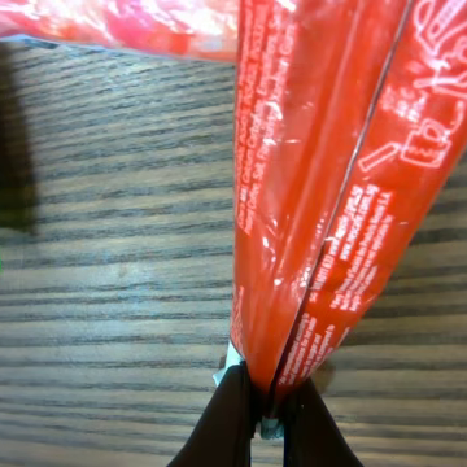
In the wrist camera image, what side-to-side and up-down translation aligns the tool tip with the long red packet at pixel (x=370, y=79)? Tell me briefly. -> 0.014 m to the right and 0.066 m up, roughly.
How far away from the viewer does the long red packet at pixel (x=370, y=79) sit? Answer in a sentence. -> The camera is 0.058 m from the long red packet at pixel (x=370, y=79).
